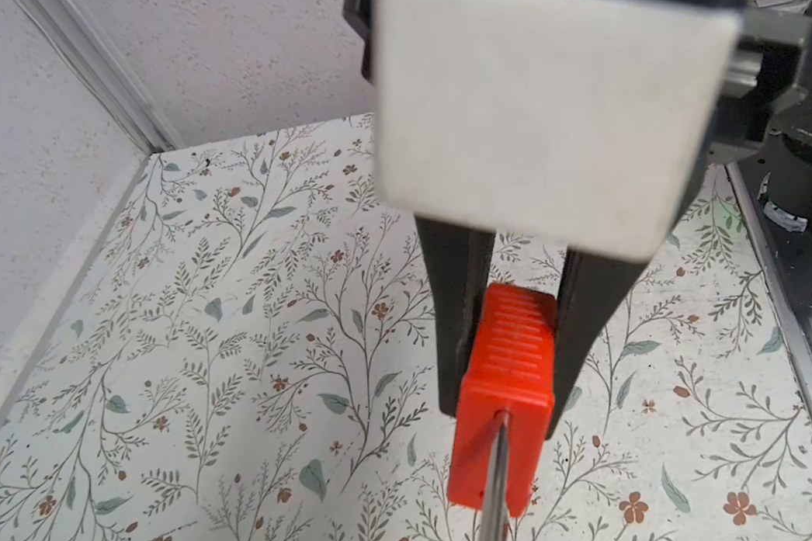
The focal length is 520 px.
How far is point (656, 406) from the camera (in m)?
0.37
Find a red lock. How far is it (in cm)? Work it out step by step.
Location: (509, 375)
Edge pixels: (461, 389), (552, 410)
Apparent size = √((552 - 461)² + (410 - 389)²) = 93 px
True size ≈ 2.0 cm
Depth = focal length × true size / apparent size = 520 × 2.0 / 93 = 11.2 cm
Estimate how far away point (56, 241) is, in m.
0.64
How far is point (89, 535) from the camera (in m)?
0.42
